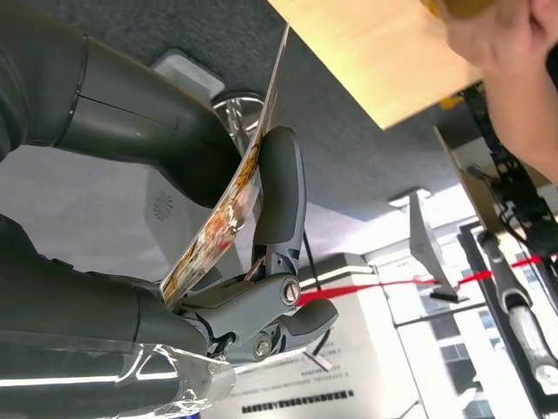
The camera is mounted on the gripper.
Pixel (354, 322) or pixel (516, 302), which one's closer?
pixel (516, 302)
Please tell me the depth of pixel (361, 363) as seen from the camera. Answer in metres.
5.09 meters
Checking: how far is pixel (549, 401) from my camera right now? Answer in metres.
4.84 meters
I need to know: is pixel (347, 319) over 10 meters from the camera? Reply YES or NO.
NO
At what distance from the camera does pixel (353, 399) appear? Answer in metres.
5.04 meters
